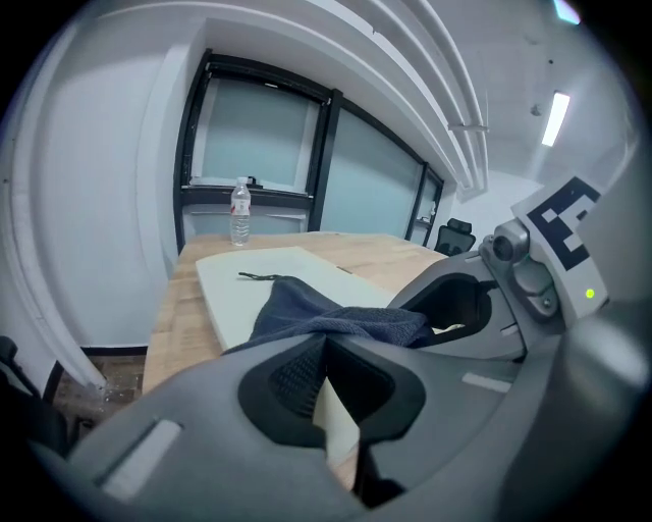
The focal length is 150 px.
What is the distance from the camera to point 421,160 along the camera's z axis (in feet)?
5.806

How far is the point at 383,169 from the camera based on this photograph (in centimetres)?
147.4

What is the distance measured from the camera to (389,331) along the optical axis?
3.73 inches

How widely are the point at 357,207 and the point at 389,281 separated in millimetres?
1173

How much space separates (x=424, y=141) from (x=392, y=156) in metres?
0.400

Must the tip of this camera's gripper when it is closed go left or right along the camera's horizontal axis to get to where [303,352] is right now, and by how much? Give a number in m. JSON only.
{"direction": "left", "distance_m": 0.021}

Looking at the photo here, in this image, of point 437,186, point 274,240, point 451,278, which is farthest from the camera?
point 437,186

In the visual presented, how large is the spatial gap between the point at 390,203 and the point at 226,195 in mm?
1703

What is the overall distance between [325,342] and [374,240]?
36.16 inches

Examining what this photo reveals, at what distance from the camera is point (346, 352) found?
0.262ft

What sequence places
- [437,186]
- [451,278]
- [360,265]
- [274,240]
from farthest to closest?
[437,186], [274,240], [360,265], [451,278]

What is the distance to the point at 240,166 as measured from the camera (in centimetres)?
81.6

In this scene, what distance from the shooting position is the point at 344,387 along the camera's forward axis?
8.1cm

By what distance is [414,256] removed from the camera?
0.760m

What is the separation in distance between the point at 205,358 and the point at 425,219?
3.203 metres

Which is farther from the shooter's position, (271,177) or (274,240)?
(271,177)

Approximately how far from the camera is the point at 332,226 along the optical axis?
1.366 meters

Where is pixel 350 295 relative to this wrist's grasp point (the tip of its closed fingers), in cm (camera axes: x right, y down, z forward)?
(2.9, 0.3, 11.8)

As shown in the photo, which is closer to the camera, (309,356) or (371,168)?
(309,356)

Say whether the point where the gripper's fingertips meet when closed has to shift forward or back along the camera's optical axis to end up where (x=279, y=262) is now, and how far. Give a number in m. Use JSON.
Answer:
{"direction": "forward", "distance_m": 0.179}

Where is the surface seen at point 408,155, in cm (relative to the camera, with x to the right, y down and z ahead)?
(105.0, -132.5, 163.1)

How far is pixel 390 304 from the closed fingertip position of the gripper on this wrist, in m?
0.058

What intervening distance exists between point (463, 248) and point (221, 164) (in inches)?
106.53

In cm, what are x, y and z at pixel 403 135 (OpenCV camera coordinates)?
(83.4, -132.7, 129.1)

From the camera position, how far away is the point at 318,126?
3.054ft

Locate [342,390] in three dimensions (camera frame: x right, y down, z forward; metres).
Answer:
(0.011, 0.088, 0.083)

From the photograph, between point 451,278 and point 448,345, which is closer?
point 448,345
